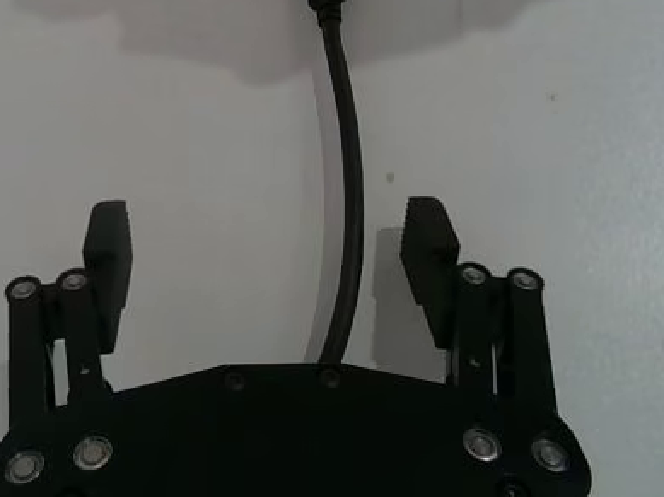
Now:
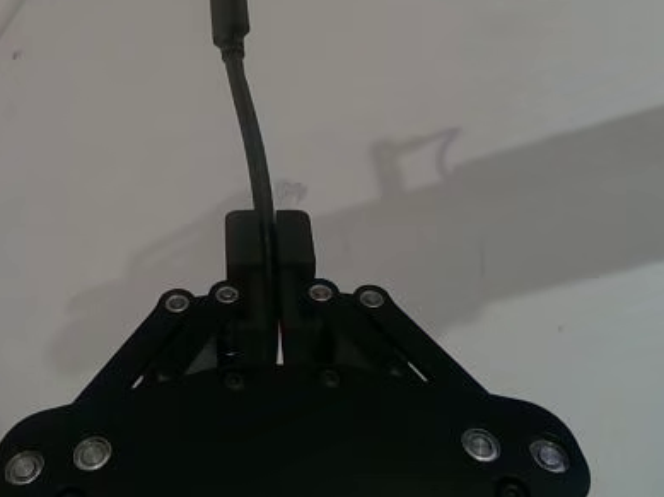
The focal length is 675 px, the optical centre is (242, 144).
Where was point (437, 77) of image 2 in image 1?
out of view
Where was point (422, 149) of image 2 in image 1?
out of view
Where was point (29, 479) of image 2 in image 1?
on the gripper
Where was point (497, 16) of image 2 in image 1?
out of view
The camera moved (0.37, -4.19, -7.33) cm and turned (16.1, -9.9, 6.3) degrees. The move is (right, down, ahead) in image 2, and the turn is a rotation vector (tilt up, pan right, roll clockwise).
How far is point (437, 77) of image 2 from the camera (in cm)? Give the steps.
Same point in image 1: out of view, so can't triangulate
Depth: about 35.2 cm
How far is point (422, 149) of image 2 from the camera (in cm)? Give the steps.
Same point in image 1: out of view, so can't triangulate
Depth: about 32.6 cm
